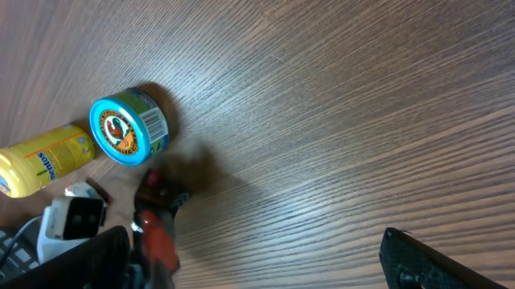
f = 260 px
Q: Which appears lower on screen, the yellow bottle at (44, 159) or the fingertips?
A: The fingertips.
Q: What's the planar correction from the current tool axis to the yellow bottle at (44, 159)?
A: Left by 22.9 cm; down by 6.0 cm.
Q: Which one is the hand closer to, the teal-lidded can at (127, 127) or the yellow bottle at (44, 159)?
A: The teal-lidded can.
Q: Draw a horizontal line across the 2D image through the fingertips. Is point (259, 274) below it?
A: Yes.
